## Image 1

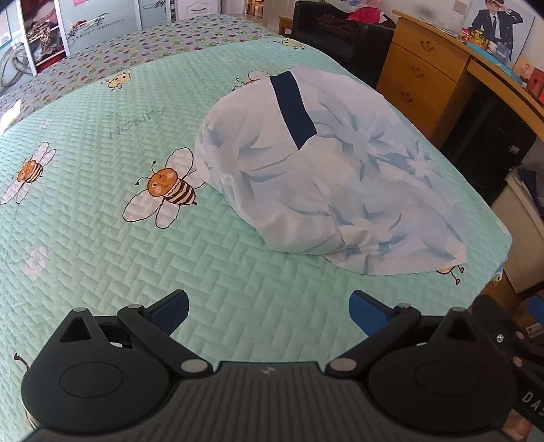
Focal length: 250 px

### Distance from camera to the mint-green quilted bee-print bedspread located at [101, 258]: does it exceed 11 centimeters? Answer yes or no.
Yes

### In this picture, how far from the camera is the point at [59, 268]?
25.1 centimeters

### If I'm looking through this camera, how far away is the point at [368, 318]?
11.4 centimeters

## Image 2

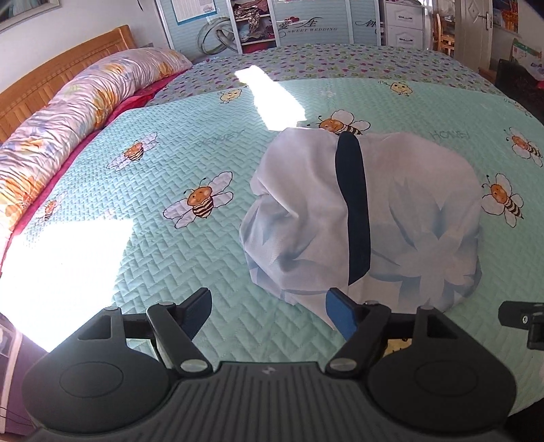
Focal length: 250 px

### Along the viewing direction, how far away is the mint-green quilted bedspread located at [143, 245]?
39.9 centimeters

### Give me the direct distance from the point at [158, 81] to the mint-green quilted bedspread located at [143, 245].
120.6 centimeters

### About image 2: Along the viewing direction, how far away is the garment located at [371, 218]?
30.0 centimeters

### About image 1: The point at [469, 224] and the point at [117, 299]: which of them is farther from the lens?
The point at [469, 224]

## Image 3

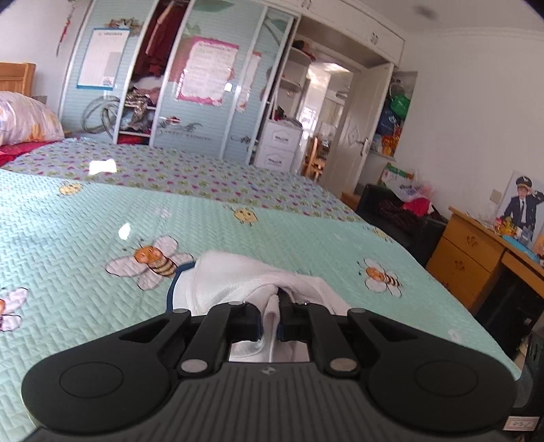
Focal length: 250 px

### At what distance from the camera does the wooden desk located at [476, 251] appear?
98.5 centimeters

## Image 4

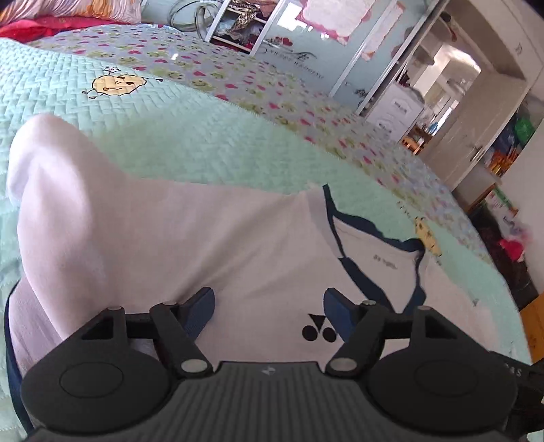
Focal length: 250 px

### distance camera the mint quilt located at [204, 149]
22.9 centimeters

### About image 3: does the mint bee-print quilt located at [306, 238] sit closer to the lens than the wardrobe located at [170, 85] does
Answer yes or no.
Yes

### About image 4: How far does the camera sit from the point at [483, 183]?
150.2 centimeters

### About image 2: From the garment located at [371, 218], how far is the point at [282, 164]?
13.8 centimeters

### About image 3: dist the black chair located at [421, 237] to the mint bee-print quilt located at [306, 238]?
90.5 centimeters

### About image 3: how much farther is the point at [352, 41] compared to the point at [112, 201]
136.9 centimeters

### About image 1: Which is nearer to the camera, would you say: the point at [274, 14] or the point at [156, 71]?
The point at [156, 71]

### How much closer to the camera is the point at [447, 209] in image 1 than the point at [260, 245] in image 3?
28.3 centimeters

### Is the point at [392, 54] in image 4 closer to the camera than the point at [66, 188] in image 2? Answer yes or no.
No

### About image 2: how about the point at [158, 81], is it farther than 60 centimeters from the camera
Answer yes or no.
Yes

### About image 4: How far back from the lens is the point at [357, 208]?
29.3 centimeters

